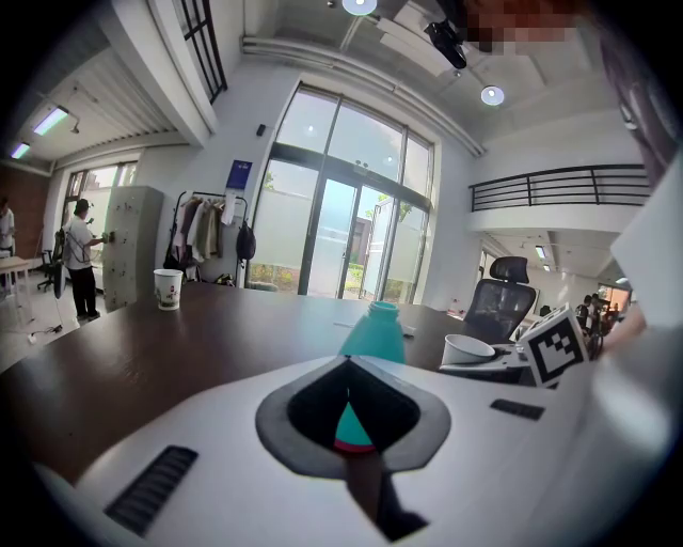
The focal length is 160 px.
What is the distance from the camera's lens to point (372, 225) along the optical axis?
10.668 ft

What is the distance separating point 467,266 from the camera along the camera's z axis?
3.554 metres

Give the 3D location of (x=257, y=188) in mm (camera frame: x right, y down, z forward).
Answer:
(-1291, -1286, 2059)

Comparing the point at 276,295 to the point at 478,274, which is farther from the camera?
the point at 478,274

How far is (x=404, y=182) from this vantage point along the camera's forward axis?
2.976 meters

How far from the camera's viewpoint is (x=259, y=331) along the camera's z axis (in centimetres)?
30.8

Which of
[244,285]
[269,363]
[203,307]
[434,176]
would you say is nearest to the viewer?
[269,363]

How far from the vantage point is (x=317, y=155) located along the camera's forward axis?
2.365 meters

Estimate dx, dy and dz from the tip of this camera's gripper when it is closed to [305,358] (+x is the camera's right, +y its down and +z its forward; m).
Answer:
(-0.076, 0.094, 0.151)

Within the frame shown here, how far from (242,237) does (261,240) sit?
0.632m

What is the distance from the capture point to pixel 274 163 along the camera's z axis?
222.2 cm

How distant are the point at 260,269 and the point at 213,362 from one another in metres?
2.534

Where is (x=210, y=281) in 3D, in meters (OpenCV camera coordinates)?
(-1.862, 0.093, 1.864)

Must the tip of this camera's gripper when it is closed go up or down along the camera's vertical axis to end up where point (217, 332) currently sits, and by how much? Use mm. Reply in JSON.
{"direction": "down", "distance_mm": 60}

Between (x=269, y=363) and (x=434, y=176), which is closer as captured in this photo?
(x=269, y=363)

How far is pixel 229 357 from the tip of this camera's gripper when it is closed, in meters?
0.228

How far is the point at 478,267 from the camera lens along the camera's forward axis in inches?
147.24

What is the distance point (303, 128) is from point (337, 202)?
153.7 cm

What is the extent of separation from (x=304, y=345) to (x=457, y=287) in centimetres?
431.5

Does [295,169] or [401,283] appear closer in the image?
[295,169]

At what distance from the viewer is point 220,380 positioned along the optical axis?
0.160 metres

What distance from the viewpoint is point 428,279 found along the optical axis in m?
3.172

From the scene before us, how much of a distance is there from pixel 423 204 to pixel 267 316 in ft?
12.252

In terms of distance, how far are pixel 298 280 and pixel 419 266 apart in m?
2.536

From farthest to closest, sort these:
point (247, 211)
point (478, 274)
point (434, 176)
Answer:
point (478, 274) → point (434, 176) → point (247, 211)

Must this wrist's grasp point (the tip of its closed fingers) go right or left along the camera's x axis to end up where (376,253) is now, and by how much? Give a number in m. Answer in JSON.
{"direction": "right", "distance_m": 0.651}

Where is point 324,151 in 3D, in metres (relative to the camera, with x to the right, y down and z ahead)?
(-0.342, -2.162, 2.396)
